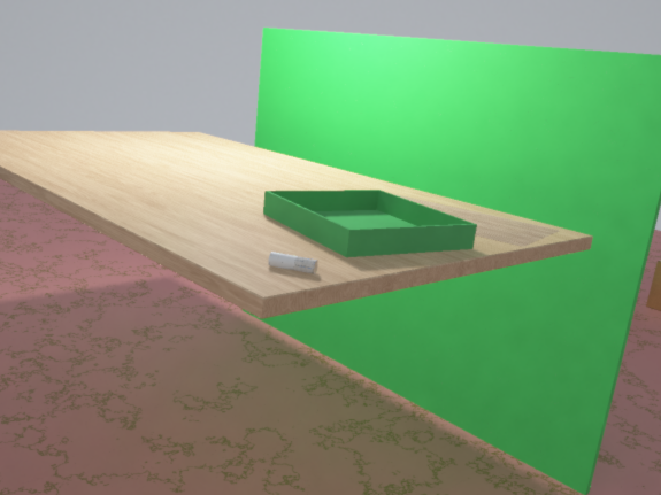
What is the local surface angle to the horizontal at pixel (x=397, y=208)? 90°.
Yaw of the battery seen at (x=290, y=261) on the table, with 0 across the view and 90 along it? 17°.
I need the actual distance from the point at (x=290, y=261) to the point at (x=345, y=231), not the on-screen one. 140 mm.
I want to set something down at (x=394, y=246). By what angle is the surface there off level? 90°.
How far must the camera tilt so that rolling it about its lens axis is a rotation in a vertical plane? 15°.
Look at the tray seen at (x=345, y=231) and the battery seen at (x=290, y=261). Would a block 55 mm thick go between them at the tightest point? Yes.
